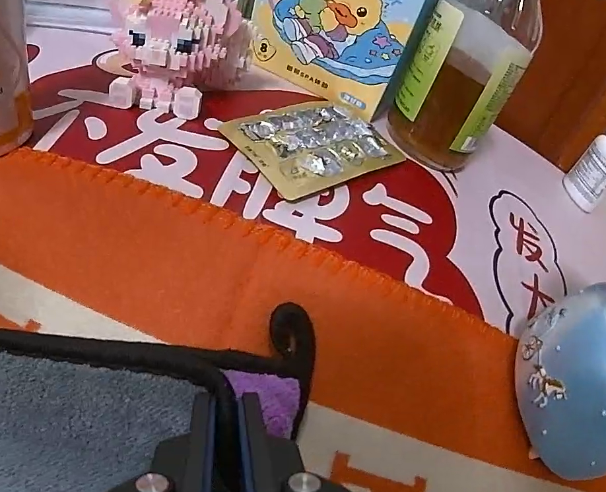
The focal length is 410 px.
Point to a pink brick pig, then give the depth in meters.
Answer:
[177,30], 0.204 meters

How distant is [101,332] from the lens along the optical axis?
0.14 meters

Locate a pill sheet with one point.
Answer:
(315,142)

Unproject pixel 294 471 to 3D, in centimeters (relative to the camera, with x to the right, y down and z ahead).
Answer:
(0.0, 5.1, 8.3)

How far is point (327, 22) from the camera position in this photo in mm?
267

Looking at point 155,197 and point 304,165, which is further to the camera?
point 304,165

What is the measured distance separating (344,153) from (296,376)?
15.7 cm

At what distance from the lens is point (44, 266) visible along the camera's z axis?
0.15 meters

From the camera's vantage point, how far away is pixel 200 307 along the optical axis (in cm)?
16.3

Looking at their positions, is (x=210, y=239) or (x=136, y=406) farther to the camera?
(x=210, y=239)

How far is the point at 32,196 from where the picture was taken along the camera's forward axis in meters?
0.17

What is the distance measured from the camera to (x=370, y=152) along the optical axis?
0.882 ft

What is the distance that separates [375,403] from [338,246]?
0.08 meters

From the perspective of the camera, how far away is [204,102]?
0.26 m

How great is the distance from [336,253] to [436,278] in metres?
0.06

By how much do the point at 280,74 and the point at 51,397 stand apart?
0.29 m

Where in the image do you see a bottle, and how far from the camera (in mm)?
(467, 43), 225 mm

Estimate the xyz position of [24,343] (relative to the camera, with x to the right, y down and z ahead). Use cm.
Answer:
(-9.9, 3.3, 11.6)

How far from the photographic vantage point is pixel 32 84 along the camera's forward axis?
23.3cm

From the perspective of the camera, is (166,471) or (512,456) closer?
(166,471)
